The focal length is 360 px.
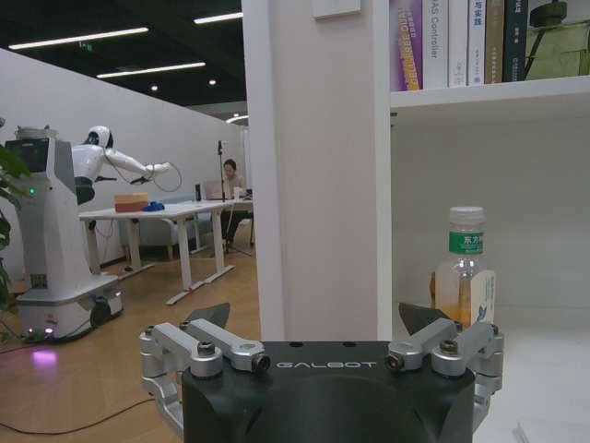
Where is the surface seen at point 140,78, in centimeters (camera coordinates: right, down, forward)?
(-288.3, -272.6, 669.2)

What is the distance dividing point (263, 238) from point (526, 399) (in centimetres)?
50.2

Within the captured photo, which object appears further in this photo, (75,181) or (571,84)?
(75,181)

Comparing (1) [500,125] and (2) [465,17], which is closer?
(2) [465,17]

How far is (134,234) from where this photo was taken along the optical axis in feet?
12.55

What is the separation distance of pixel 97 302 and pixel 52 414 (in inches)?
38.67

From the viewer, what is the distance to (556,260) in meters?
0.62

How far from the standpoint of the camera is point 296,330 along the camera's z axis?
0.77 metres

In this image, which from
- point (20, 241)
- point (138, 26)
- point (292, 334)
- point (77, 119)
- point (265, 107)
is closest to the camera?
point (265, 107)

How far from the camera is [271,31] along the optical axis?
2.245 ft

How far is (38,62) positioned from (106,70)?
324.0 centimetres

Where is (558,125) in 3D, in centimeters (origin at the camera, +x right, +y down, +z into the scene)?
(43.0, -16.3, 58.7)

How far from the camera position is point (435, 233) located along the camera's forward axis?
0.66m

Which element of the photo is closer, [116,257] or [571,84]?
[571,84]

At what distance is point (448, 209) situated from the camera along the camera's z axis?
2.116 feet

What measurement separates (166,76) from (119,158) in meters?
4.91

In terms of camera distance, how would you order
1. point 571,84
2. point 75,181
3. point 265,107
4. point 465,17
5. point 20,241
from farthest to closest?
1. point 20,241
2. point 75,181
3. point 265,107
4. point 465,17
5. point 571,84

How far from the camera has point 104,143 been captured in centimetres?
276.2

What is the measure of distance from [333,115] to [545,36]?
0.34 metres

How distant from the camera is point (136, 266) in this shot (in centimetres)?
391.0

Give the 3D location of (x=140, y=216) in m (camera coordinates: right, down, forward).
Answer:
(-1.266, -0.076, 2.948)

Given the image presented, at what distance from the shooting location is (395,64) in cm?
47.1

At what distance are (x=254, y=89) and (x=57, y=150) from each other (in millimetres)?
2099
